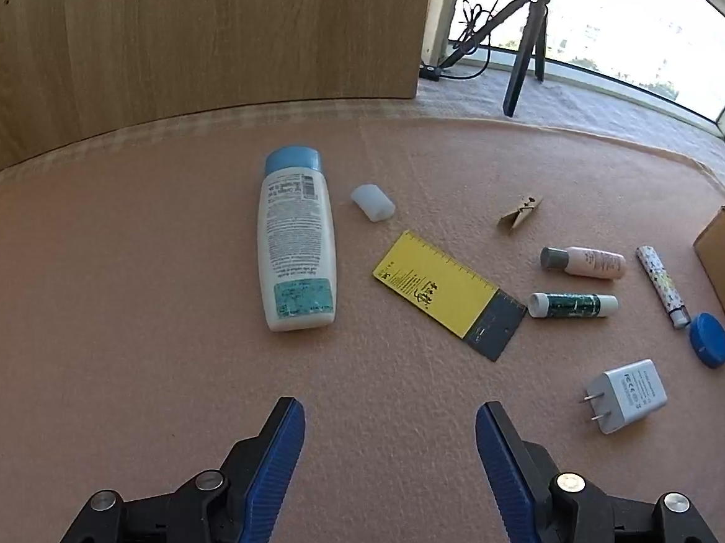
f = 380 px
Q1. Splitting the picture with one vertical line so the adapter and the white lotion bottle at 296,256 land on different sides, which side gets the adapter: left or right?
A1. right

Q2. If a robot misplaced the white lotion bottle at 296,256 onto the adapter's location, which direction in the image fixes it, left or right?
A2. left

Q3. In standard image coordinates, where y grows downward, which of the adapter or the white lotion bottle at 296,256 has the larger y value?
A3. the adapter

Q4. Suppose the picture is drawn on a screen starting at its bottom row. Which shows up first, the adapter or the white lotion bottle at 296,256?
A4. the adapter

